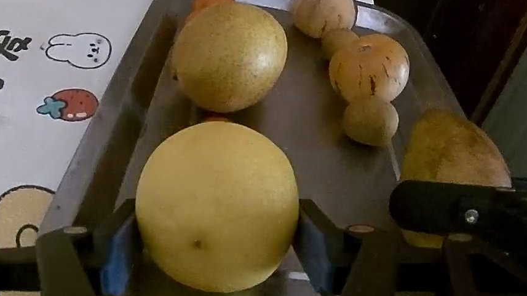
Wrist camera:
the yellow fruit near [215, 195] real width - 48mm
